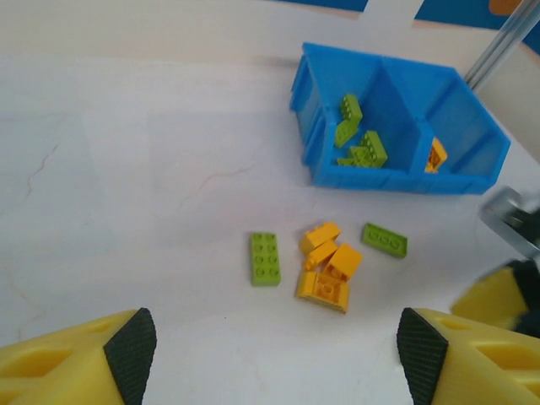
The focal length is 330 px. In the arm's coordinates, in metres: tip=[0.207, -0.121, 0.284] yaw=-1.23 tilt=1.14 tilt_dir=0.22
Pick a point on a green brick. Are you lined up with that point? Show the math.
Green brick: at (265, 272)
Where the gripper would land, going straight down: below the picture
Gap right in the picture ≈ 0.051 m
Gap up in the picture ≈ 0.146 m
Picture right, in the arm's axes = (cos(yaw), sin(yaw)) = (cos(-1.23), sin(-1.23)) = (0.334, -0.942)
Picture up, in the arm's axes = (-sin(yaw), cos(yaw)) = (0.942, 0.334)
Move = gap right * picture right + gap up * picture up = 0.051 * (0.334, -0.942) + 0.146 * (0.942, 0.334) = (0.155, 0.001) m
New position = tip + move = (0.207, -0.121) + (0.155, 0.001) = (0.362, -0.120) m
Distance to move = sqrt(0.155^2 + 0.001^2) = 0.155 m
Lined up (within 0.02 m)? 0.155 >= 0.02, so no
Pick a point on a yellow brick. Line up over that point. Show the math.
Yellow brick: at (325, 251)
Where the gripper would land, going straight down: below the picture
Gap right in the picture ≈ 0.124 m
Gap up in the picture ≈ 0.178 m
Picture right, in the arm's axes = (cos(yaw), sin(yaw)) = (cos(-1.23), sin(-1.23)) = (0.334, -0.942)
Picture up, in the arm's axes = (-sin(yaw), cos(yaw)) = (0.942, 0.334)
Move = gap right * picture right + gap up * picture up = 0.124 * (0.334, -0.942) + 0.178 * (0.942, 0.334) = (0.209, -0.057) m
New position = tip + move = (0.207, -0.121) + (0.209, -0.057) = (0.416, -0.178) m
Distance to move = sqrt(0.209^2 + (-0.057)^2) = 0.217 m
Lined up before the move (within 0.02 m)? 0.217 >= 0.02, so no
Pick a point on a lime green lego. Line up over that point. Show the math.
Lime green lego: at (380, 238)
Where the gripper would land, going straight down: below the picture
Gap right in the picture ≈ 0.218 m
Gap up in the picture ≈ 0.222 m
Picture right, in the arm's axes = (cos(yaw), sin(yaw)) = (cos(-1.23), sin(-1.23)) = (0.334, -0.942)
Picture up, in the arm's axes = (-sin(yaw), cos(yaw)) = (0.942, 0.334)
Move = gap right * picture right + gap up * picture up = 0.218 * (0.334, -0.942) + 0.222 * (0.942, 0.334) = (0.282, -0.131) m
New position = tip + move = (0.207, -0.121) + (0.282, -0.131) = (0.489, -0.252) m
Distance to move = sqrt(0.282^2 + (-0.131)^2) = 0.311 m
Lined up before the move (within 0.02 m)? 0.311 >= 0.02, so no
